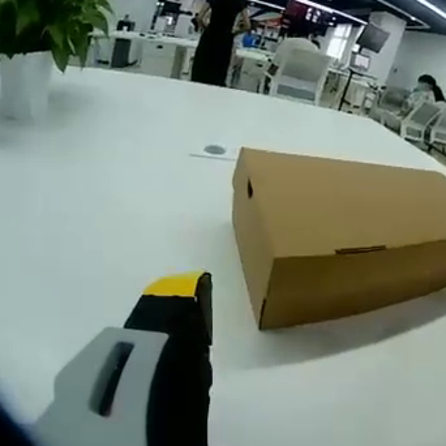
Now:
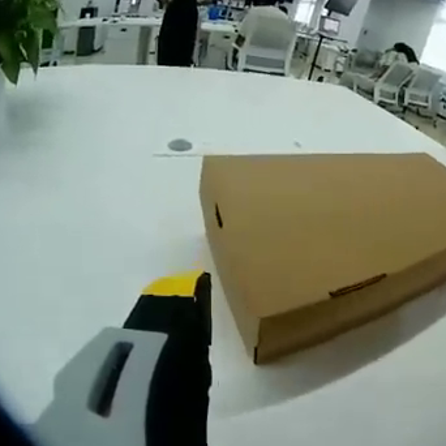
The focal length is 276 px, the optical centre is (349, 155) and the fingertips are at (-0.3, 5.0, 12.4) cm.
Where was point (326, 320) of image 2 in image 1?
[333, 287]
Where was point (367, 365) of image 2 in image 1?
[369, 346]
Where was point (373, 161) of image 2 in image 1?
[385, 170]
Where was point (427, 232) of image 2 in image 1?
[426, 226]
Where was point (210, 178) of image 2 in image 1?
[245, 162]
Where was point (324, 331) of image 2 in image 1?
[328, 305]
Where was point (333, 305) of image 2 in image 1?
[339, 269]
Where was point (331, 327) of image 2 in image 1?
[336, 301]
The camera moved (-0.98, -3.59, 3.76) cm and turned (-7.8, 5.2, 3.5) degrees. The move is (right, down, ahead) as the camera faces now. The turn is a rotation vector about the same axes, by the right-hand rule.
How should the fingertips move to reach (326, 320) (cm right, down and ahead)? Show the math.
Match in image 1: (333, 287)
Lens distortion: too large to triangulate
Estimated depth ≈ 15.4 cm
Right of the camera ≈ -1.4 cm
Down from the camera ≈ 10.6 cm
From the fingertips = (right, down, depth) - fingertips = (-1.4, 10.6, 15.4) - (-0.3, 5.0, 12.4) = (-1.1, 5.6, 3.0) cm
Is that point where the fingertips would close? no
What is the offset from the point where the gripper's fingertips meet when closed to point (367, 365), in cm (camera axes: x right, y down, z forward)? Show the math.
Match in image 1: (369, 346)
Lens distortion: too large to triangulate
Estimated depth ≈ 17.3 cm
Right of the camera ≈ 1.4 cm
Down from the camera ≈ 16.8 cm
From the fingertips = (right, down, depth) - fingertips = (1.4, 16.8, 17.3) - (-0.3, 5.0, 12.4) = (1.7, 11.8, 4.9) cm
Is that point where the fingertips would close? no
